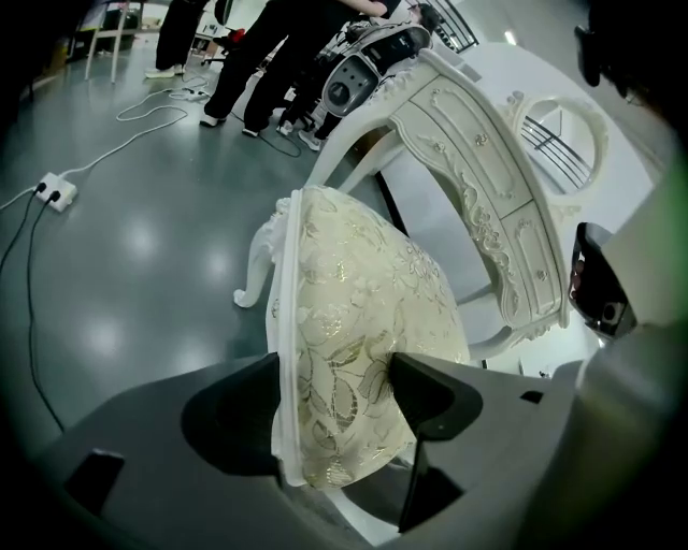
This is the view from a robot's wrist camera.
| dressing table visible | Y. |
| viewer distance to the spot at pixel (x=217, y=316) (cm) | 38.4 |
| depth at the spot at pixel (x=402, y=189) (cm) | 176.6 |
